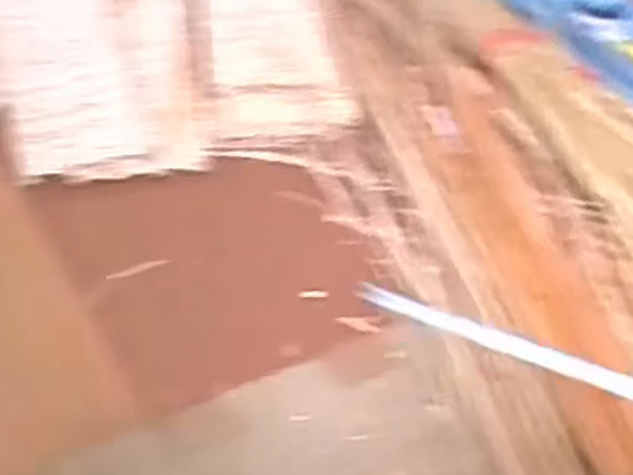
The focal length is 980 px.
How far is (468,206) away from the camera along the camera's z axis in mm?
1202

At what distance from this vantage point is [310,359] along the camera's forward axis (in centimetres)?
105.0

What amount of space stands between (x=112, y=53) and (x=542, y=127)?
2.054ft

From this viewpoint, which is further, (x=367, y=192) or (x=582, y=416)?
(x=367, y=192)

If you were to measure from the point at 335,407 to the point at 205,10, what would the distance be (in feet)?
2.450

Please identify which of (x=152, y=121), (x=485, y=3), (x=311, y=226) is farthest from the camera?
(x=485, y=3)

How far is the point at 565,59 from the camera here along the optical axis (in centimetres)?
136.5

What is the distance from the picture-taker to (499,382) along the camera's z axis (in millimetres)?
1010

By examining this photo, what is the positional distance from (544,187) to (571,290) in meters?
0.185

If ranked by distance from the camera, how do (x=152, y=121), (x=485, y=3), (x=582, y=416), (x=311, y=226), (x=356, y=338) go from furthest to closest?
(x=485, y=3)
(x=152, y=121)
(x=311, y=226)
(x=356, y=338)
(x=582, y=416)

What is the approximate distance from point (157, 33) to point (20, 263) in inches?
18.30

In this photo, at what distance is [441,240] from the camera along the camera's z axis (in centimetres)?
116.5

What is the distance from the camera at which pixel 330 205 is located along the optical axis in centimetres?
123.1

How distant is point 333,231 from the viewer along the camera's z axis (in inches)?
47.30

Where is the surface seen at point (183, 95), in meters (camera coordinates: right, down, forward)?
(-0.189, -0.202, 1.394)

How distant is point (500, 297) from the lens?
42.66 inches

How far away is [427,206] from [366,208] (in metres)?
0.076

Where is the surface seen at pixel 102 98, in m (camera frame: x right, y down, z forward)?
(-0.303, -0.197, 1.383)

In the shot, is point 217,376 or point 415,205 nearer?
point 217,376

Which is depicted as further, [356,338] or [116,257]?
[116,257]

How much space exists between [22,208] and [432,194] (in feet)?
1.667

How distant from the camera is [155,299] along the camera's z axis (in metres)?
1.085

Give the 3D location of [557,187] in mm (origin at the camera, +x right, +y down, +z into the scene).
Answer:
(291, -59, 1203)
